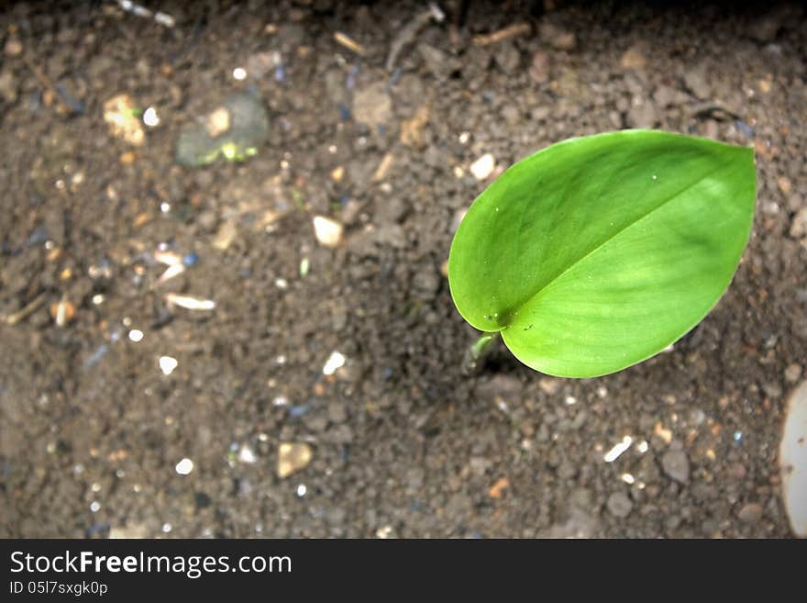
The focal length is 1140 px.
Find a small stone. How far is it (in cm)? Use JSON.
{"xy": [225, 132], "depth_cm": 30.6}
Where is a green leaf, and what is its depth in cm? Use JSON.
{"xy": [602, 249], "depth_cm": 23.4}
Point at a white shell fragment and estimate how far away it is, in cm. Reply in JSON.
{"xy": [189, 302], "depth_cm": 30.2}
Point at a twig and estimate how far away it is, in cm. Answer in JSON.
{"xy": [412, 33], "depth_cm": 30.6}
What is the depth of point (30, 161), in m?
0.31
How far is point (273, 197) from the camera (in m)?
0.30
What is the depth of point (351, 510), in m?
0.30
